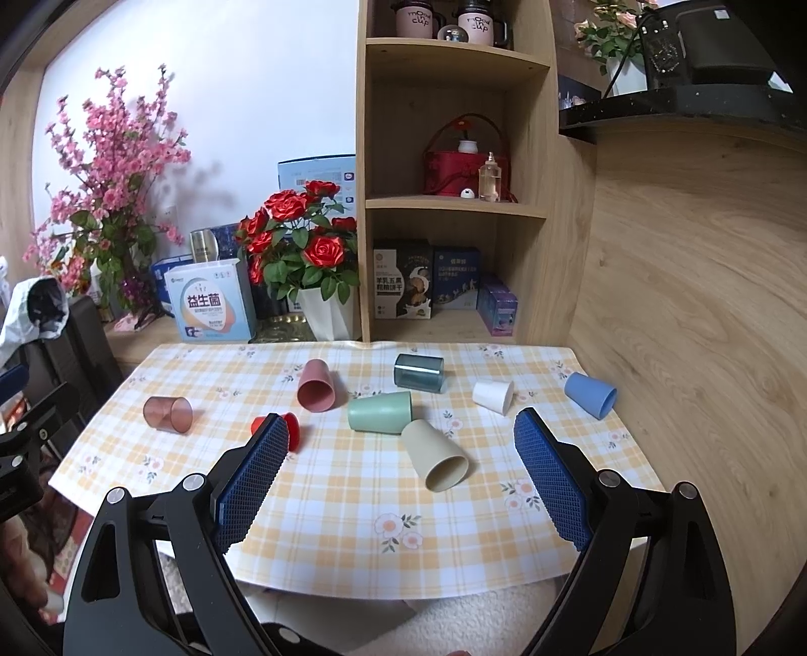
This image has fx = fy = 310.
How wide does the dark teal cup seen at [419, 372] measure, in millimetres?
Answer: 99 mm
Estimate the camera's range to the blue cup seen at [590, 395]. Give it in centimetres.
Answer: The depth is 52.4 cm.
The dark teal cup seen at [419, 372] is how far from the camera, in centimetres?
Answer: Around 60.1 cm.
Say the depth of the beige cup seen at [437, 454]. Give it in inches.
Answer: 15.6 in from the camera.
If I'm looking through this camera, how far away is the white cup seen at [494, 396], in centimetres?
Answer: I'd estimate 54.0 cm.
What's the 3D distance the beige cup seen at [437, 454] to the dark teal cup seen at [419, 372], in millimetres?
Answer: Looks like 222 mm.
